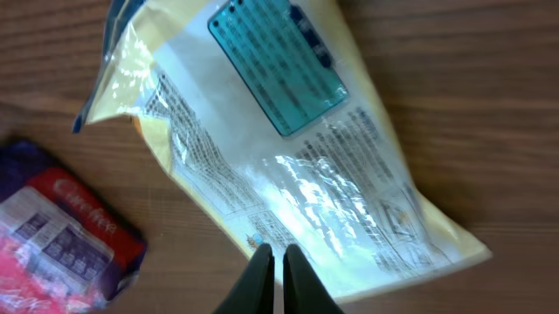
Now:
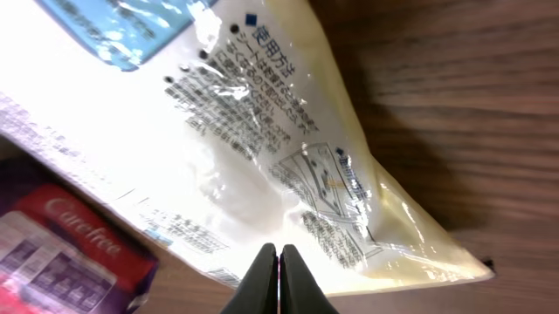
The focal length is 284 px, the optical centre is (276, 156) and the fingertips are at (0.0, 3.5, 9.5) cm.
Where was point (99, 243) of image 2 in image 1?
[99, 221]
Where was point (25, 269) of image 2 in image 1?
[38, 238]
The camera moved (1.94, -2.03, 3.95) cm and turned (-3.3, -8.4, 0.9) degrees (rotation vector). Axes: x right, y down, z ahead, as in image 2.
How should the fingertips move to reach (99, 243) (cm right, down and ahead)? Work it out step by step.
In image 1: (99, 221)
Lens distortion: small
With the camera's turn undone = (99, 221) rotated by (3.3, 8.4, -0.9) degrees = (155, 202)
Shift in x = 155 - 99 = 56 px
Pixels from centre = 155 - 276 = -121 px
Depth = (focal length * move right - pixels from centre * move ahead) / shift = (284 * 1.94 - (-121) * 3.95) / 56 = (550.96 - (-477.95)) / 56 = 1028.91 / 56 = 18.4 cm
Right of the camera ~ -11.7 cm
Down from the camera ~ 5.8 cm
From the fingertips = (right, down, depth) - fingertips = (-11.7, 5.8, 18.4) - (0.0, 3.5, 9.5) = (-11.7, 2.3, 8.9) cm
Between the fingers? no
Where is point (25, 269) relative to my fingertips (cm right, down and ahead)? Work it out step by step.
In image 1: (38, 238)
Lens distortion: small
With the camera's turn undone = (38, 238) rotated by (3.3, 8.4, -0.9) degrees = (105, 216)
Shift in x = 105 - 25 = 80 px
Pixels from centre = 105 - 276 = -171 px
Depth = (focal length * move right - pixels from centre * move ahead) / shift = (284 * 1.94 - (-171) * 3.95) / 80 = (550.96 - (-675.45)) / 80 = 1226.41 / 80 = 15.3 cm
Right of the camera ~ -13.7 cm
Down from the camera ~ 6.2 cm
From the fingertips = (right, down, depth) - fingertips = (-13.7, 6.2, 15.3) - (0.0, 3.5, 9.5) = (-13.7, 2.7, 5.8) cm
Between the fingers? no
